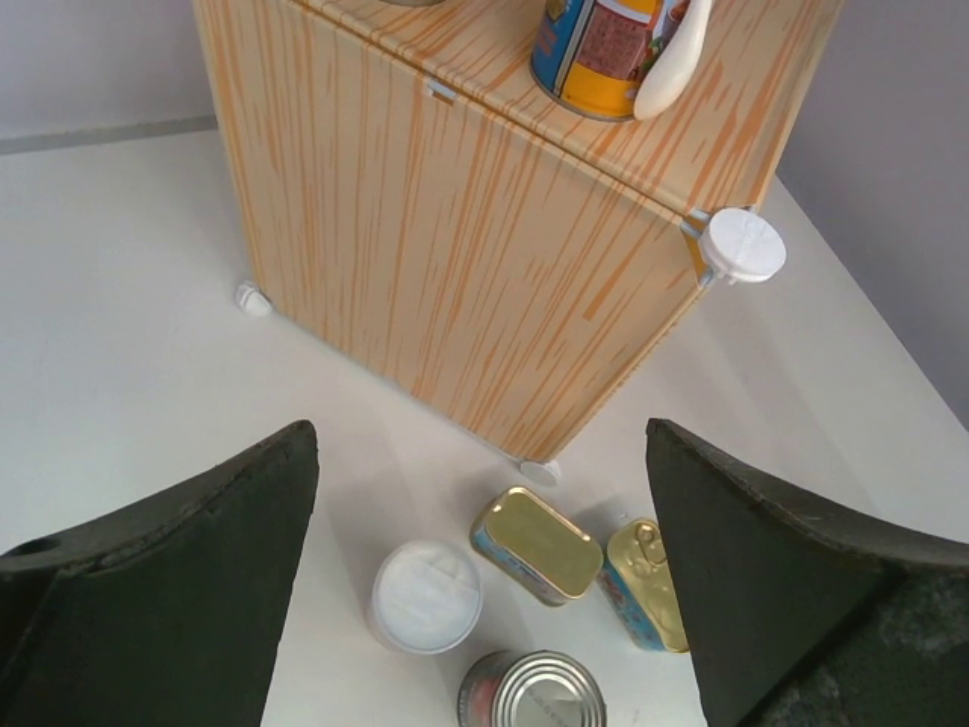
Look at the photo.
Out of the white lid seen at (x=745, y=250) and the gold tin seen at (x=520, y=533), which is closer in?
white lid

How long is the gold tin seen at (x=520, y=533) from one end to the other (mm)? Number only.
98

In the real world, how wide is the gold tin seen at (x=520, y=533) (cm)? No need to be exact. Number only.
6

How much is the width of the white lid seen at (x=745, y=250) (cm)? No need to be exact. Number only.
4

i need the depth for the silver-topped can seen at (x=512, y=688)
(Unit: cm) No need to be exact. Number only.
35

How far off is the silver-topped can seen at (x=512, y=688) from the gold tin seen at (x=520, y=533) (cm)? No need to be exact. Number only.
12

